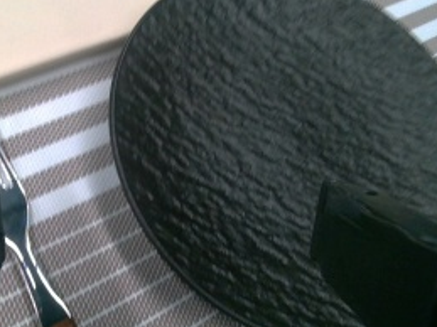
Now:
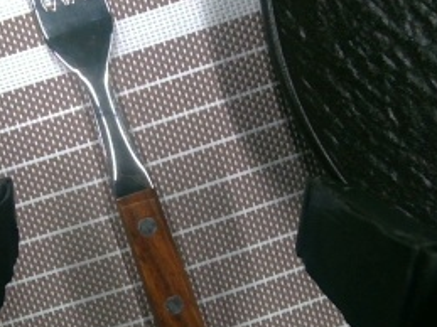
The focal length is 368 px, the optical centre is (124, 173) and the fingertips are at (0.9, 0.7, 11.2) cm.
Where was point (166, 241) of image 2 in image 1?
out of view
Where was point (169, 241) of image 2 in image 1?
out of view
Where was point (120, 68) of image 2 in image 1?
[36, 232]
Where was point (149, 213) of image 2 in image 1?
out of view
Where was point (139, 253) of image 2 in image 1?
out of view
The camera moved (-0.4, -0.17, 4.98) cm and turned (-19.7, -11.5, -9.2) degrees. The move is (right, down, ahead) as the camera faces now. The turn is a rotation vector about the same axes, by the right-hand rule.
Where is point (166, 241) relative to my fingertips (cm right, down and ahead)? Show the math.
Match in image 1: out of view, so can't triangulate
Estimated depth ≈ 12.1 cm
Right of the camera = (x - centre x) · depth / focal length = (166 - 124) · 12.1 / 368 = 1.4 cm
Down from the camera = (y - centre y) · depth / focal length = (241 - 173) · 12.1 / 368 = 2.2 cm
From the fingertips = (right, down, depth) - fingertips = (1.4, 2.2, 12.1) - (0.9, 0.7, 11.2) = (0.5, 1.5, 0.9) cm
Would closing now pinch that exact spot? maybe
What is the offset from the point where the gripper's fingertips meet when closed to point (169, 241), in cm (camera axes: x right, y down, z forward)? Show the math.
Match in image 1: out of view, so can't triangulate
Estimated depth ≈ 12.1 cm
Right of the camera = (x - centre x) · depth / focal length = (169 - 124) · 12.1 / 368 = 1.5 cm
Down from the camera = (y - centre y) · depth / focal length = (241 - 173) · 12.1 / 368 = 2.2 cm
From the fingertips = (right, down, depth) - fingertips = (1.5, 2.2, 12.1) - (0.9, 0.7, 11.2) = (0.6, 1.5, 0.9) cm
Would closing now pinch that exact spot? maybe
